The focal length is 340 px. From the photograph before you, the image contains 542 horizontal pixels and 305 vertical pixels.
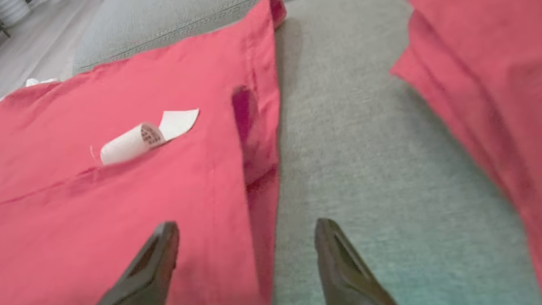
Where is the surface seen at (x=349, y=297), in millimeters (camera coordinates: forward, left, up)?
(74, -18, -33)

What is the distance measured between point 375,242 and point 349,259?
3.0 centimetres

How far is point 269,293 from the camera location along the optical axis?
10.7 cm

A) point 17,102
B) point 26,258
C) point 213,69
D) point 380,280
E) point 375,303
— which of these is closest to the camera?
point 375,303

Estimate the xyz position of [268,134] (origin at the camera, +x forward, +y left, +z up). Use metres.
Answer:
(0.155, 0.001, 0.008)

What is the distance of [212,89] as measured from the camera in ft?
0.640

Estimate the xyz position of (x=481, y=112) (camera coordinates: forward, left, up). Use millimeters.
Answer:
(104, -60, 11)

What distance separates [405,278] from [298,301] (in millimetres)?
34

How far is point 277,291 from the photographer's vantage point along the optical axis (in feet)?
0.354

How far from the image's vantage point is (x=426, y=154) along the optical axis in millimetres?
132

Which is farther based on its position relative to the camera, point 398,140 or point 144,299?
point 398,140

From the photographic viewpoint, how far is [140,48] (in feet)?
1.509

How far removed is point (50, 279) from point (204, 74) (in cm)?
14.2

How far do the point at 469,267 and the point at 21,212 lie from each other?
8.03 inches

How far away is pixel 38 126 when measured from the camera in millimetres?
247

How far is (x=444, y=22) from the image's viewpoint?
12.2 cm

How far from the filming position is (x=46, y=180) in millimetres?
182

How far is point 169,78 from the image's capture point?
0.234m

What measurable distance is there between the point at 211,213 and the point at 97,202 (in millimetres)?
69

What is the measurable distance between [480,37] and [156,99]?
0.171 metres

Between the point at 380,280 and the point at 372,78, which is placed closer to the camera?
the point at 380,280

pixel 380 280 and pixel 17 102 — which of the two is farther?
pixel 17 102

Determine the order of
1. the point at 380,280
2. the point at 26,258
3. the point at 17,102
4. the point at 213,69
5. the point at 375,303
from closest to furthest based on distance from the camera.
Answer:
the point at 375,303
the point at 380,280
the point at 26,258
the point at 213,69
the point at 17,102
